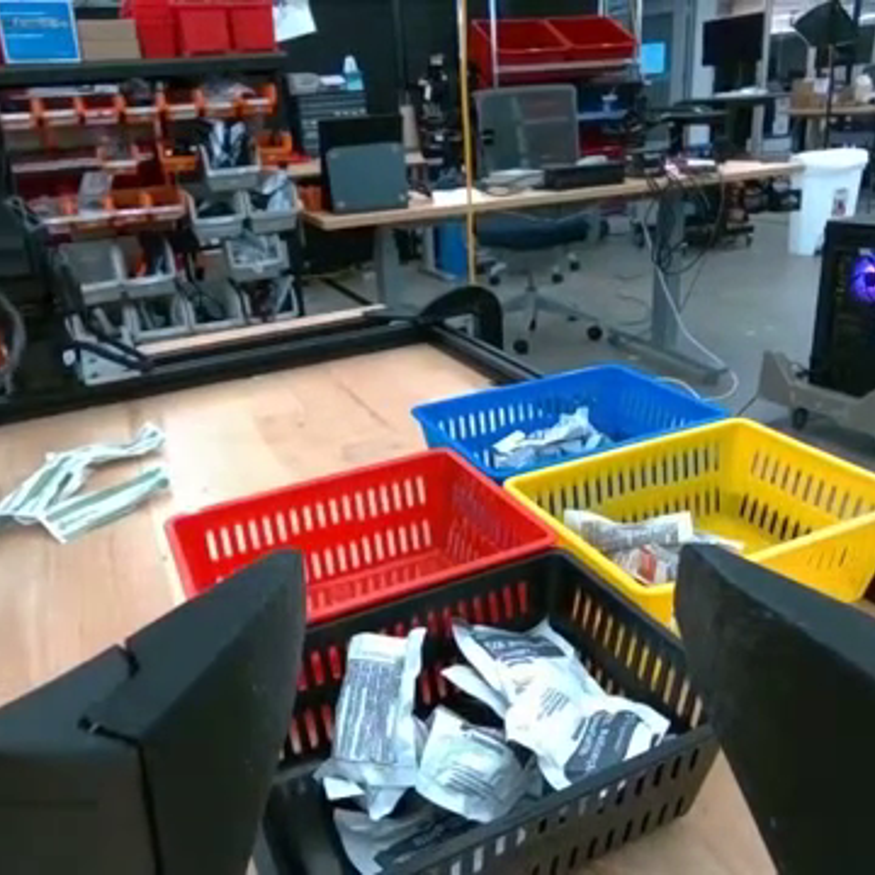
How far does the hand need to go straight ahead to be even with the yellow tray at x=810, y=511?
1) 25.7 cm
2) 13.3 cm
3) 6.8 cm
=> 1
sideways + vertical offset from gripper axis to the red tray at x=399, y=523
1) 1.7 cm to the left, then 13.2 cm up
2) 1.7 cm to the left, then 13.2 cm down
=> 2
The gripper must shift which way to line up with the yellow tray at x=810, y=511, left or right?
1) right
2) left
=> 1
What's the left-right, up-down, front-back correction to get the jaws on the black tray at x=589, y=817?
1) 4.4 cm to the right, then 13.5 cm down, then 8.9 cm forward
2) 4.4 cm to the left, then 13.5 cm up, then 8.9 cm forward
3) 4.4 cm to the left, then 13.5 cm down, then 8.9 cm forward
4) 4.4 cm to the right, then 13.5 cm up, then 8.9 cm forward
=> 1
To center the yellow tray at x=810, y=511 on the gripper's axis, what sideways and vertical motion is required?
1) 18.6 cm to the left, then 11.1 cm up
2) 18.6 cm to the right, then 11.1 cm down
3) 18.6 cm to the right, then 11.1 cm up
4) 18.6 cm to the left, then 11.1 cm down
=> 2
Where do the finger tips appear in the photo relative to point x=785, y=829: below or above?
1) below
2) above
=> 2
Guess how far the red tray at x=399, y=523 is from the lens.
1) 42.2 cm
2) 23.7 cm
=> 1
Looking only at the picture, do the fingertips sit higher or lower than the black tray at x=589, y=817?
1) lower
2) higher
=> 2
